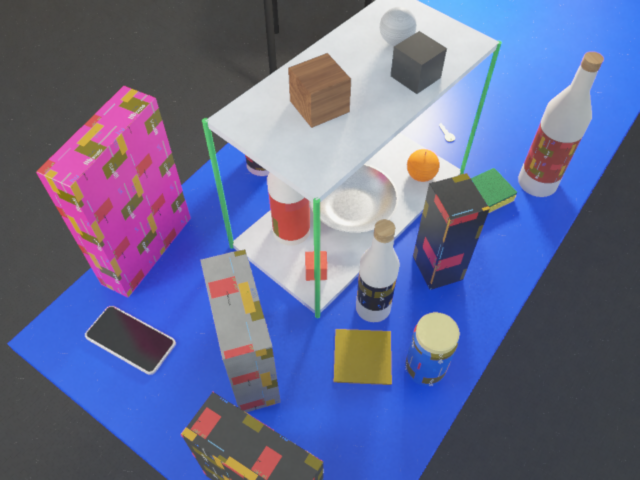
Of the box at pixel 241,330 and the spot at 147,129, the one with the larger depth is the spot at 147,129.
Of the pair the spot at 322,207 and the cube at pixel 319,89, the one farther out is the spot at 322,207.
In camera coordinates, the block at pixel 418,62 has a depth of 84.8 centimeters.
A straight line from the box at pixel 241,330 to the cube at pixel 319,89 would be 33.1 centimeters long.
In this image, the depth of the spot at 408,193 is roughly 117.4 centimeters.
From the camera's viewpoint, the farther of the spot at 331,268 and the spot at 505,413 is the spot at 505,413.
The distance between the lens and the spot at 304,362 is 99.0 centimeters.
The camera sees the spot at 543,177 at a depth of 114.1 centimeters.
